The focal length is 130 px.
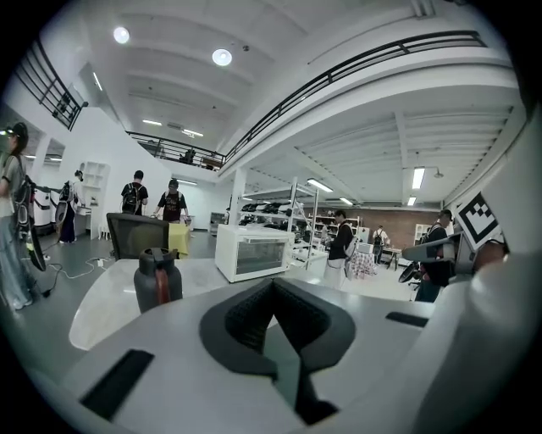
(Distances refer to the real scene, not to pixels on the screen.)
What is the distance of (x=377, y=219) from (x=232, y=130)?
7.82 meters

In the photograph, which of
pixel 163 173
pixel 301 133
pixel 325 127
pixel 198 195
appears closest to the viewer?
pixel 325 127

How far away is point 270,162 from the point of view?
3.26 m

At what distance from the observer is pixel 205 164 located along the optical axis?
4947 mm

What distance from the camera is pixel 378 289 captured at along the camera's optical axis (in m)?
2.33

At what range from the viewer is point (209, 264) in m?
0.76

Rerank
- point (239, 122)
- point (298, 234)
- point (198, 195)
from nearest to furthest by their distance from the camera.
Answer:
point (298, 234) → point (239, 122) → point (198, 195)

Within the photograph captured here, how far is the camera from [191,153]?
4.57 meters

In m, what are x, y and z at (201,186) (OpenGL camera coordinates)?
(-3.196, 1.371, -5.309)

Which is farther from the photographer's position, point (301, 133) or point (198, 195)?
point (198, 195)

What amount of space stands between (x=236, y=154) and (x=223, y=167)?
47.96 inches

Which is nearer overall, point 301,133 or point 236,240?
point 236,240

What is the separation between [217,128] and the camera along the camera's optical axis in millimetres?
5806

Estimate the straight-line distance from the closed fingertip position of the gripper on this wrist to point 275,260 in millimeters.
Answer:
741

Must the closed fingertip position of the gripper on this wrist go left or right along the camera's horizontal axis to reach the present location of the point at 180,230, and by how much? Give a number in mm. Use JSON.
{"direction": "left", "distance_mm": 1258}

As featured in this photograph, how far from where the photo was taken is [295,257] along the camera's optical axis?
262.6cm

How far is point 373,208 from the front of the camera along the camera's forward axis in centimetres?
507.7

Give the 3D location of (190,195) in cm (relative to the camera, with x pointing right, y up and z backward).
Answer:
(-358.9, 95.7, -505.5)

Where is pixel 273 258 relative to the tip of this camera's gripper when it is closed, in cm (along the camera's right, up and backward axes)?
(0.8, -22.1, -72.0)

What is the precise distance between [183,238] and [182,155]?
509.5 cm

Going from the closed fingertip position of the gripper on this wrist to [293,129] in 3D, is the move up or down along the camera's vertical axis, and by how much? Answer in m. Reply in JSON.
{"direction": "up", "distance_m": 1.378}

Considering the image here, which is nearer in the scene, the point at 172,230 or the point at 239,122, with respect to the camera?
the point at 172,230

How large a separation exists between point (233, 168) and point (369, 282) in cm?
507.4

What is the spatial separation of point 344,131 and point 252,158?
1.86 meters

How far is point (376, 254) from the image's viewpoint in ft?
14.32

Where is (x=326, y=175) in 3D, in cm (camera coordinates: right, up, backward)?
(152.0, 114.2, -329.5)

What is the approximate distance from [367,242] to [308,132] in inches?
227.79
